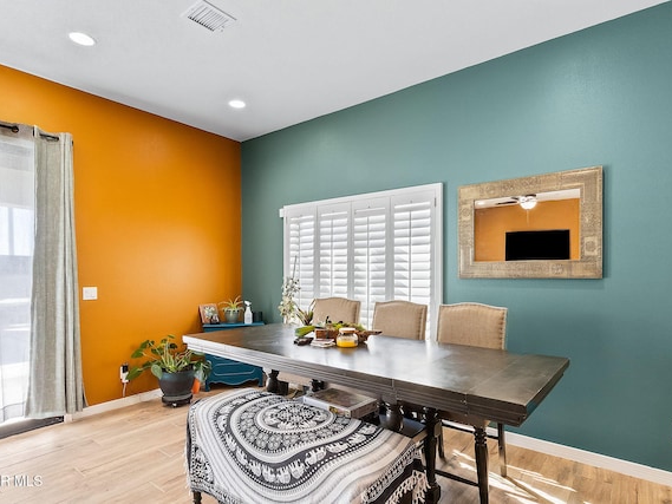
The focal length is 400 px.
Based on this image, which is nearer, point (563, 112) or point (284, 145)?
point (563, 112)

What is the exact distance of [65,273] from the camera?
3335mm

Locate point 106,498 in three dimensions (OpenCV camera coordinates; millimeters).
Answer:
(-1285, 1385, 2233)

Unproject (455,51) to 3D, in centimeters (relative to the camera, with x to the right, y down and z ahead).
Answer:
(89, -150, 296)

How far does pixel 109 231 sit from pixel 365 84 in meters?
2.74

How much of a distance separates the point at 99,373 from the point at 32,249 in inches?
48.7

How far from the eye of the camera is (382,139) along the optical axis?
3.73 m

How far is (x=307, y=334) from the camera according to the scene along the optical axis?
2599mm

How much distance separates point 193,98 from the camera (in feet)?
12.4

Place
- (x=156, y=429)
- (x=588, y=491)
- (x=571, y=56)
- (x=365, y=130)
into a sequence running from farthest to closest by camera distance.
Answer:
(x=365, y=130) > (x=156, y=429) > (x=571, y=56) > (x=588, y=491)

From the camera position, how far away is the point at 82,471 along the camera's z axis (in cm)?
255

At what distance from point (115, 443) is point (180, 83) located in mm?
2957

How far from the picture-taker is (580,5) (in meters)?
2.45

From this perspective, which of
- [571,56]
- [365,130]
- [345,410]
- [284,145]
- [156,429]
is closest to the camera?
[345,410]

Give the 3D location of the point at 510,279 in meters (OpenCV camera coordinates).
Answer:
(1.31, 0.20, 2.96)

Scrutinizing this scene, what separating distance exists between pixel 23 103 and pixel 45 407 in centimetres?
247

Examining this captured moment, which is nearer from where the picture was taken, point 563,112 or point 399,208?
point 563,112

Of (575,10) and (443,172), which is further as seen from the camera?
(443,172)

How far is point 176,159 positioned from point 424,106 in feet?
8.76

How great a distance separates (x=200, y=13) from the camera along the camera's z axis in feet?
8.25

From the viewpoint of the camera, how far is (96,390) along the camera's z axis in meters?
3.60

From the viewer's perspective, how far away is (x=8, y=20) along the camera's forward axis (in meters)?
2.58

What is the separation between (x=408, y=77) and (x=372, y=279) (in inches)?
70.5
